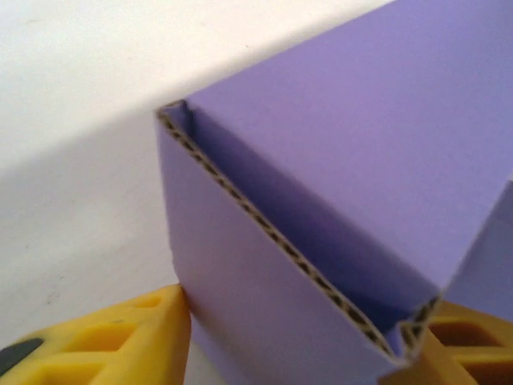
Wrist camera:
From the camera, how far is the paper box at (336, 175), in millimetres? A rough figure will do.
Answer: 55 millimeters, roughly.
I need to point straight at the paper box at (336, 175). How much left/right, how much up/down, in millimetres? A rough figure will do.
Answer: The offset is 9 millimeters to the right and 48 millimeters up.
